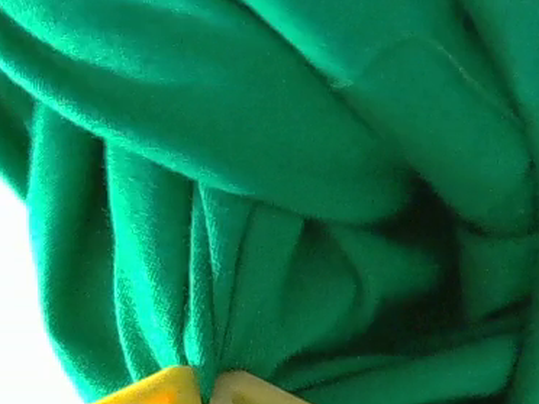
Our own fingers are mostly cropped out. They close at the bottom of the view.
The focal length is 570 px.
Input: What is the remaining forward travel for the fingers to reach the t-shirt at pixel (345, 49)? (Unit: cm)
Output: 2.3 centimetres
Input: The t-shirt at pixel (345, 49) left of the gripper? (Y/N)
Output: N
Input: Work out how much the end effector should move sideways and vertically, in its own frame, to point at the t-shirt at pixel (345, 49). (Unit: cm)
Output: right: 2.2 centimetres, up: 5.2 centimetres
